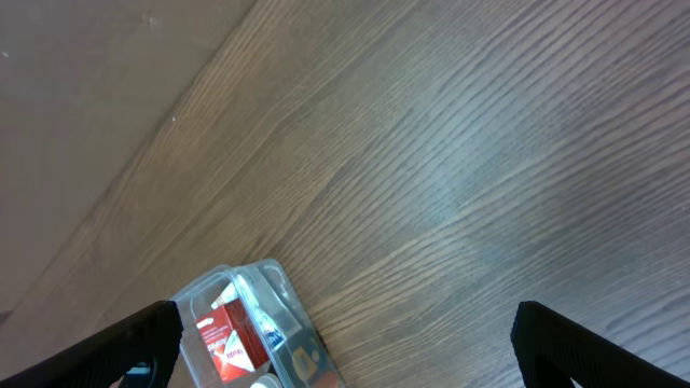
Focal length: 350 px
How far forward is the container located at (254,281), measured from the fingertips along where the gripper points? 11.4 in
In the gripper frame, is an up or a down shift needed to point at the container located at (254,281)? Down
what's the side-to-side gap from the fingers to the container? Left: 4.5 in
